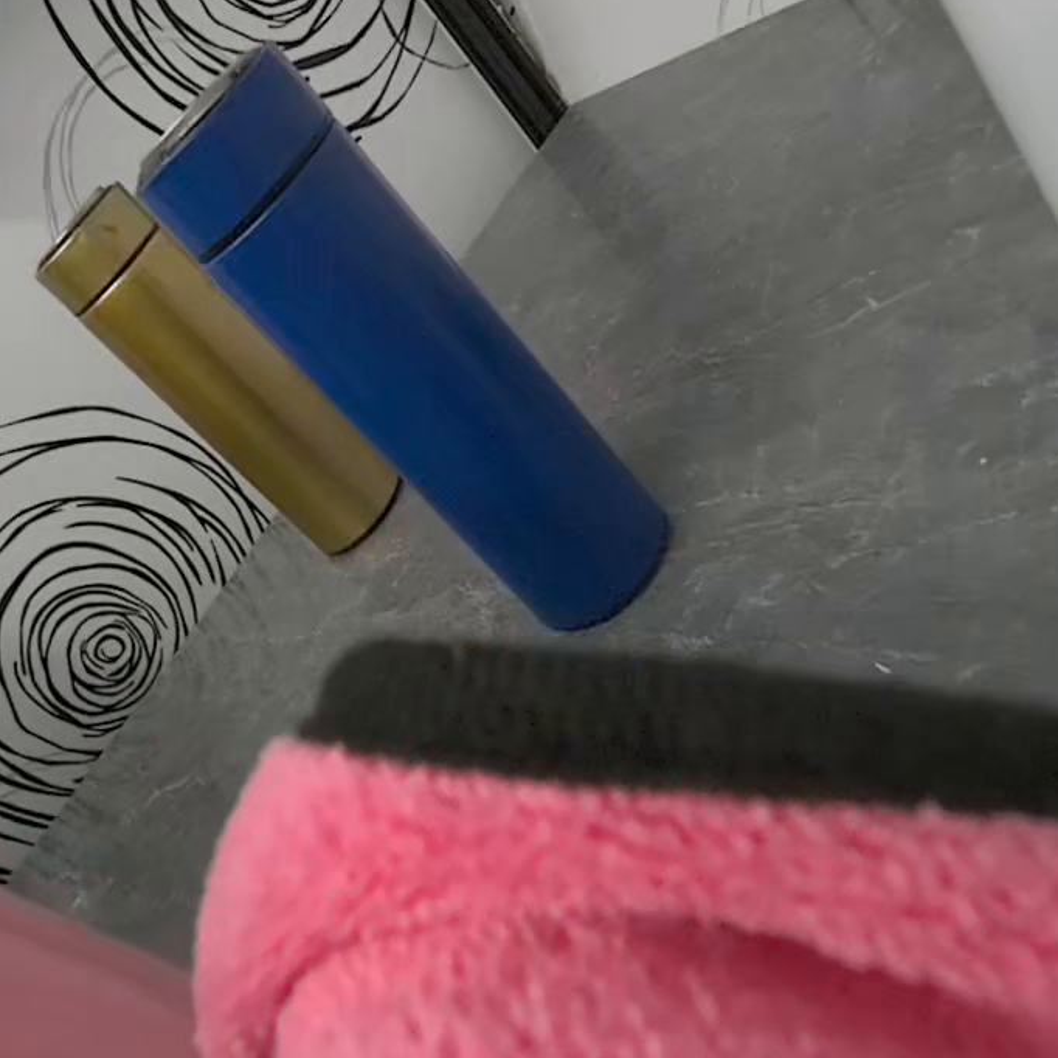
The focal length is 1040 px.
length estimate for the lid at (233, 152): 5.9 cm
